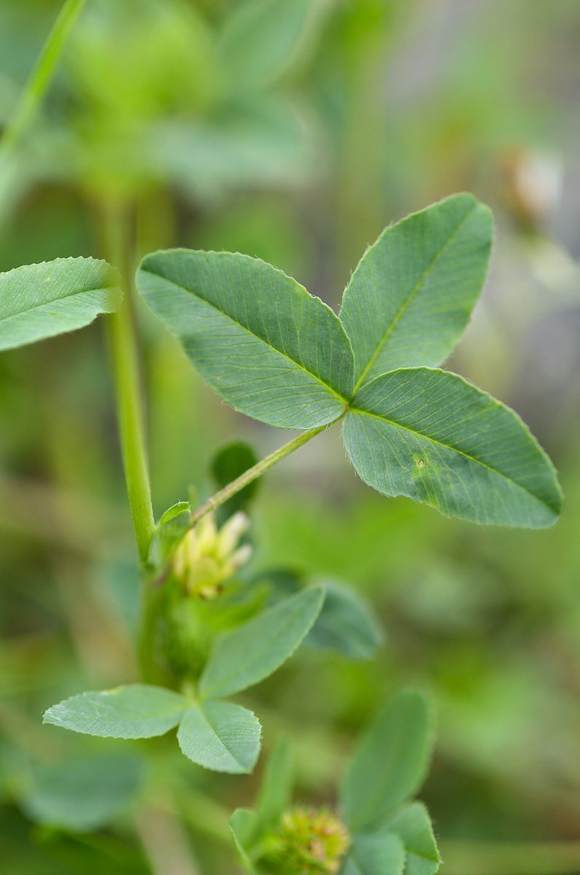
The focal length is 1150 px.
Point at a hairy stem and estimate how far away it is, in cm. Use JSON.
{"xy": [129, 383], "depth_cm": 11.2}
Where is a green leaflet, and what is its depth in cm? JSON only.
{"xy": [449, 450], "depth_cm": 9.8}
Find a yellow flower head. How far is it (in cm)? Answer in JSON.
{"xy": [210, 555], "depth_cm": 11.2}
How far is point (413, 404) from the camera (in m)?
0.099
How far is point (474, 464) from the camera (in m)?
0.097
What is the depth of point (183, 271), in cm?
9.7
